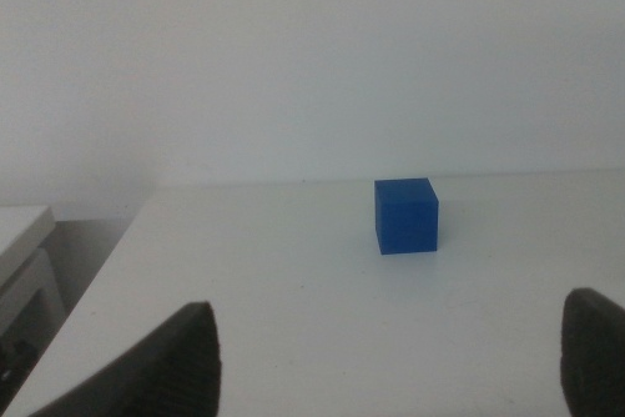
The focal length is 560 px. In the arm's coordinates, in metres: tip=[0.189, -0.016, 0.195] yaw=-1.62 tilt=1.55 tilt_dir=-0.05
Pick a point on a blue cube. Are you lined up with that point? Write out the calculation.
Blue cube: pixel (406, 200)
Going straight down, the gripper lands: below the picture
Error right in the picture: about 0.020 m
Error up in the picture: about 0.348 m
Picture right, in the arm's axes = (cos(yaw), sin(yaw)) = (cos(-1.62), sin(-1.62)) = (-0.049, -0.999)
Picture up, in the arm's axes = (-sin(yaw), cos(yaw)) = (0.999, -0.049)
Move = error right * picture right + error up * picture up = 0.020 * (-0.049, -0.999) + 0.348 * (0.999, -0.049) = (0.347, -0.037) m
Target = tip + move = (0.189, -0.016) + (0.347, -0.037) = (0.536, -0.053) m
Distance to move = sqrt(0.347^2 + (-0.037)^2) = 0.349 m
Lined up (within 0.02 m)? 0.349 >= 0.02, so no
